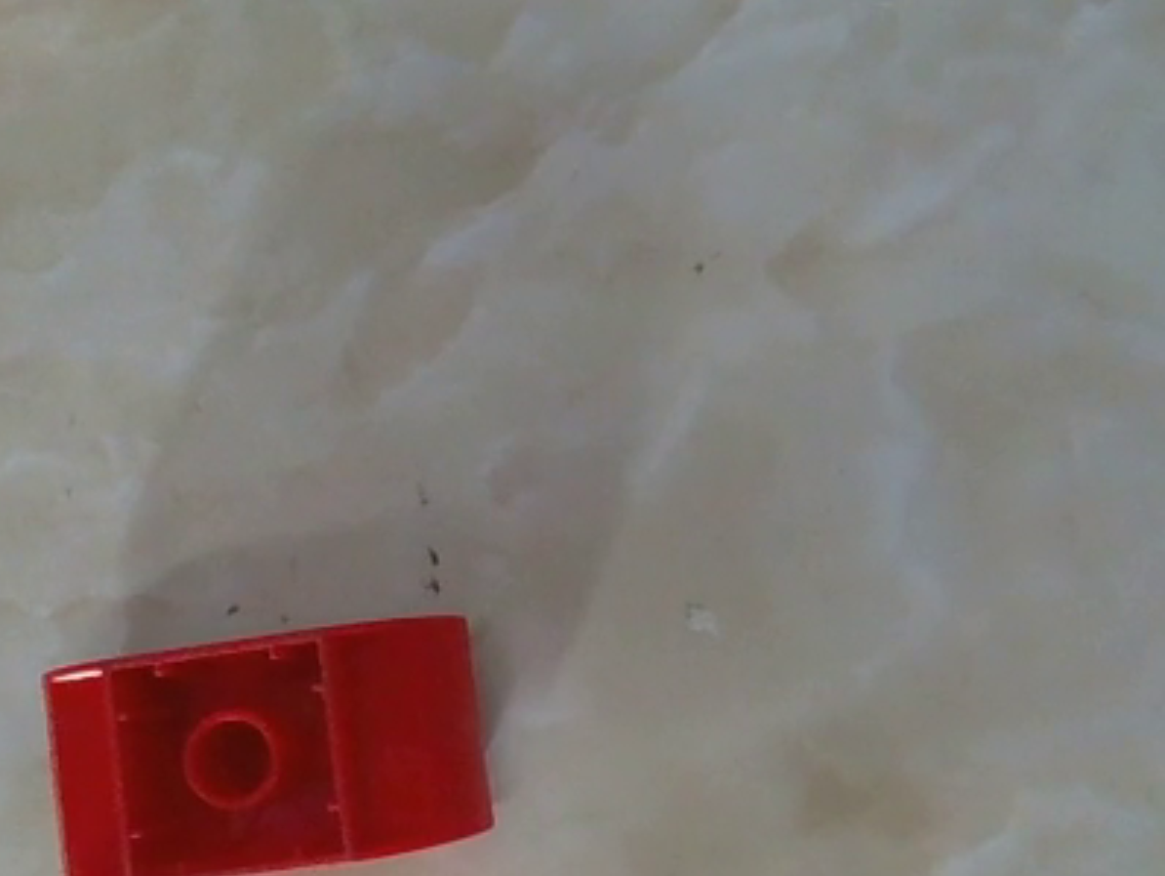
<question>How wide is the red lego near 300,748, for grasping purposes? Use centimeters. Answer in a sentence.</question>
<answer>Width-wise, the red lego near 300,748 comes in at 3.1 cm.</answer>
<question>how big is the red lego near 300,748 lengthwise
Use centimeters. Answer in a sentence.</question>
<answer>The span of the red lego near 300,748 along its longest direction is 5.9 cm.</answer>
